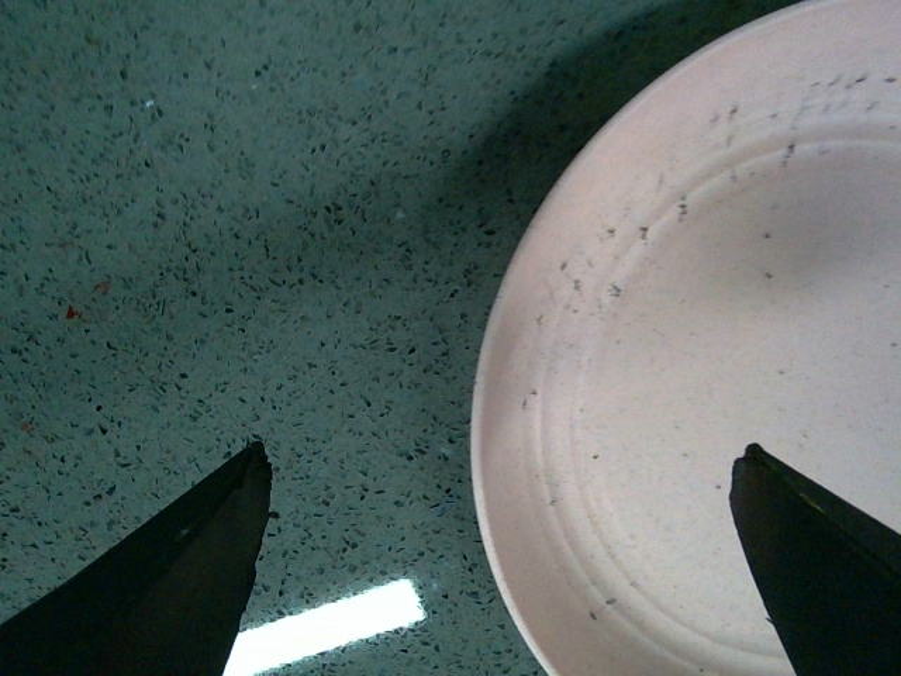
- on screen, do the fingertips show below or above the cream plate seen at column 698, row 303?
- below
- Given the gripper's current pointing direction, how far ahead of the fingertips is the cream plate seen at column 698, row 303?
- 2.9 inches
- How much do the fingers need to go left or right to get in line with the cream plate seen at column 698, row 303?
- right 2.6 inches
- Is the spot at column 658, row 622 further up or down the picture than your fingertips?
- down
